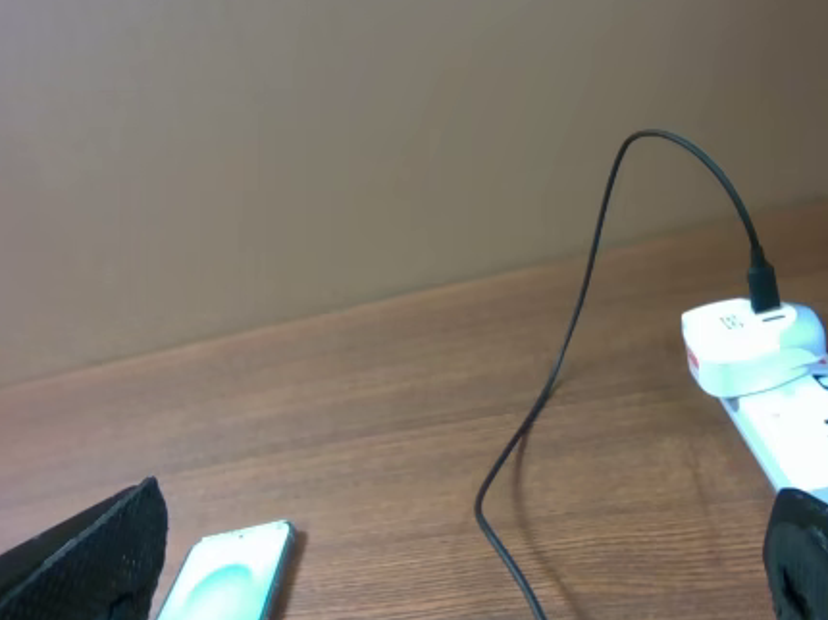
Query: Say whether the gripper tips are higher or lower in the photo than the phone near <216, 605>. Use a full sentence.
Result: The gripper tips are higher in the photo.
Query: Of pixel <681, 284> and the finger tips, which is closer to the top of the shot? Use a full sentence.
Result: Pixel <681, 284> is closer to the top edge than the finger tips.
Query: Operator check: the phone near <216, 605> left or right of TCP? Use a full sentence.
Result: Relative to my fingers, the phone near <216, 605> is on my left.
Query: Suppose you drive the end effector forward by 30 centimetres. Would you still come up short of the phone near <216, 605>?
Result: No
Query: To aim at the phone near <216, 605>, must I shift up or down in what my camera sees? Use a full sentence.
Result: To point right at the phone near <216, 605>, the image-frame shift for the gripper is down.
